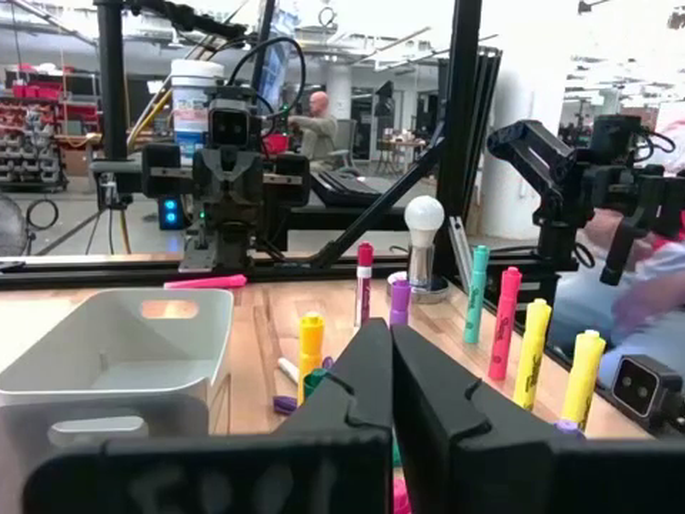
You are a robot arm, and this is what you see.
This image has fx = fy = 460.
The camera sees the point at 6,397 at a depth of 274 mm.
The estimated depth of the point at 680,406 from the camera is 388 mm.
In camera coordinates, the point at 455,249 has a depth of 719 mm.
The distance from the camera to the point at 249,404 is 401 mm.
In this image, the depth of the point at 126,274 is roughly 681 mm.
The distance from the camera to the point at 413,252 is 684 mm.
